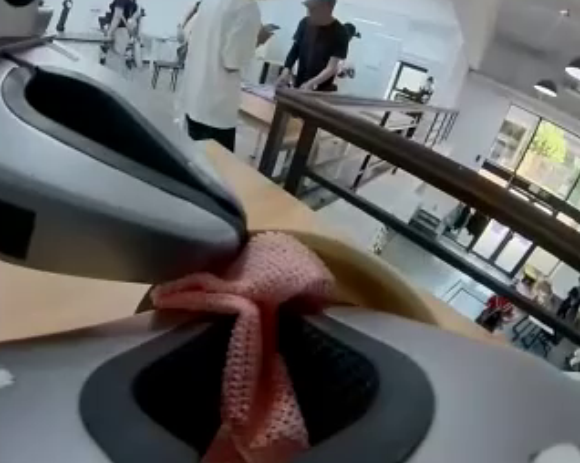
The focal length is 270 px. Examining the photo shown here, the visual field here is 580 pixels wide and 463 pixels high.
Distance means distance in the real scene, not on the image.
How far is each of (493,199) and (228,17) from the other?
1.29 meters

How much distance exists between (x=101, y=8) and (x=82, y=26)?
1.771 ft

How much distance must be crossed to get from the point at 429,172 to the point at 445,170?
4.4cm

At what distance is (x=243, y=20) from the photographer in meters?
1.03

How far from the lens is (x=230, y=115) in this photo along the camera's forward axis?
4.530 feet

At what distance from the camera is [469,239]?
778.8cm

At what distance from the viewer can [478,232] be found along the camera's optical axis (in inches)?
295.18

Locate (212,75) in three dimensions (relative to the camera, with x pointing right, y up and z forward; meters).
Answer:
(-0.388, 0.770, 1.192)

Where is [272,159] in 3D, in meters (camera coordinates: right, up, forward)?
(-0.070, 0.295, 1.113)

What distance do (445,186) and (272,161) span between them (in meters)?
0.67

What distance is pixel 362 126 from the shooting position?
0.79 meters

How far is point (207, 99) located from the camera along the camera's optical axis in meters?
1.27

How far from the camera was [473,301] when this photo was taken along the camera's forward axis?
595.5cm

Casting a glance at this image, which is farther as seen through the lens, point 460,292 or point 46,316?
point 460,292

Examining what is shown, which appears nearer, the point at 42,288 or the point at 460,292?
the point at 42,288

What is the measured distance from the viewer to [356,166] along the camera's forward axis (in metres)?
2.18
